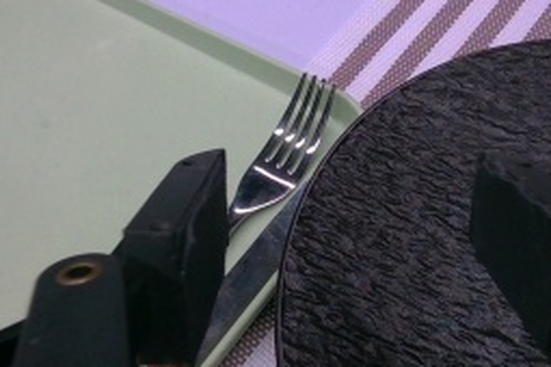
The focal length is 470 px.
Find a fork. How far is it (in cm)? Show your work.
Position in the image: (286, 150)
Endpoints: (251, 213), (327, 82)
Apparent span = sqrt((327 - 251)^2 + (213 - 82)^2) = 151 px
True span ≈ 6.8 cm
Depth = focal length * true span / apparent span = 470 * 6.8 / 151 = 21.2 cm
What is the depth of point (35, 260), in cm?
20.6
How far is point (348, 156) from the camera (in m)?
0.18
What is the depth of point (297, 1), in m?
0.28
